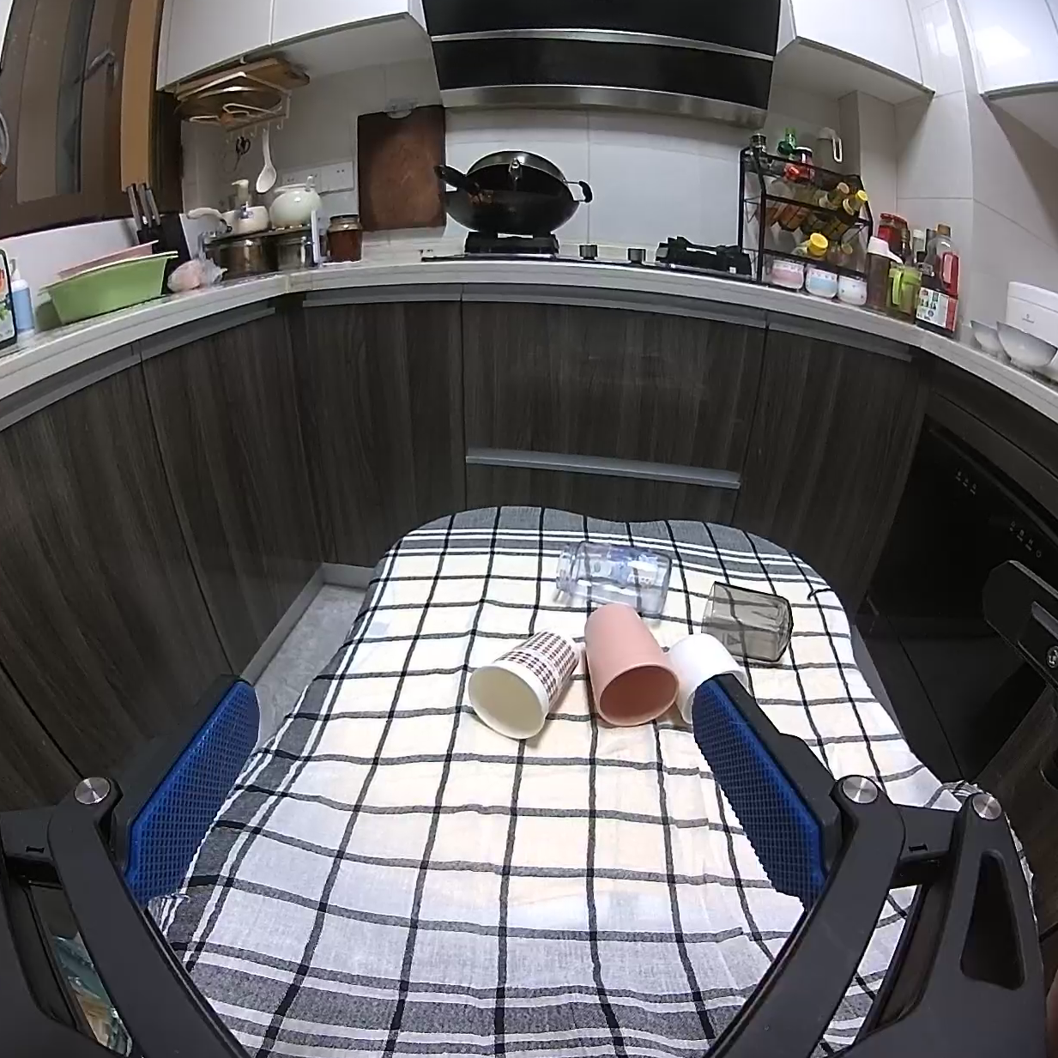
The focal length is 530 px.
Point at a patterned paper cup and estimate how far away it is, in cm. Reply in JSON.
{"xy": [525, 692], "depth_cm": 40.3}
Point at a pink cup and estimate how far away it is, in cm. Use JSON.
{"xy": [630, 666], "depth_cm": 40.4}
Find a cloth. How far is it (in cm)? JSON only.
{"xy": [482, 849], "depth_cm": 33.2}
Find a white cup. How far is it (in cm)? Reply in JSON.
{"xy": [703, 664], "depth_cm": 41.5}
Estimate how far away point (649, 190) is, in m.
1.194
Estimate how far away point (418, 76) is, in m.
1.108
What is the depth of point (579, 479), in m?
1.086
